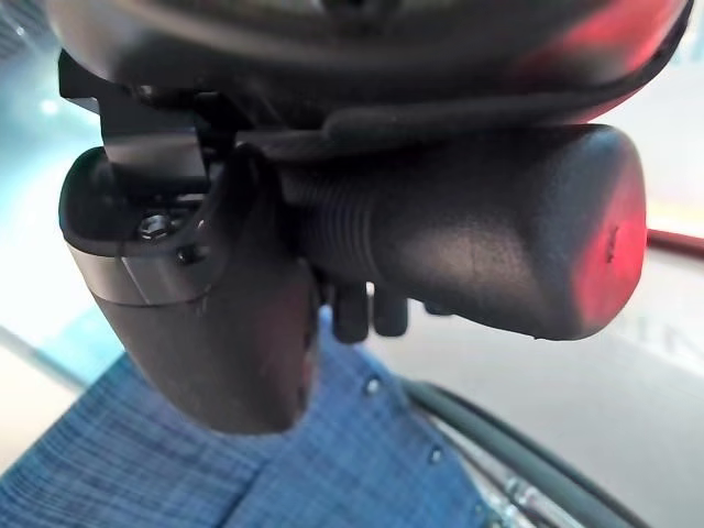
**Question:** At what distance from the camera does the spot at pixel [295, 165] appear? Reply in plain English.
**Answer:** I'd say 6.9 centimetres.

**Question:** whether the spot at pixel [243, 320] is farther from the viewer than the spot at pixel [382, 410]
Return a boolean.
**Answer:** False

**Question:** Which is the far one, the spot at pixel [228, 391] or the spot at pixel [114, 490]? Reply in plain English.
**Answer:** My answer is the spot at pixel [114, 490].

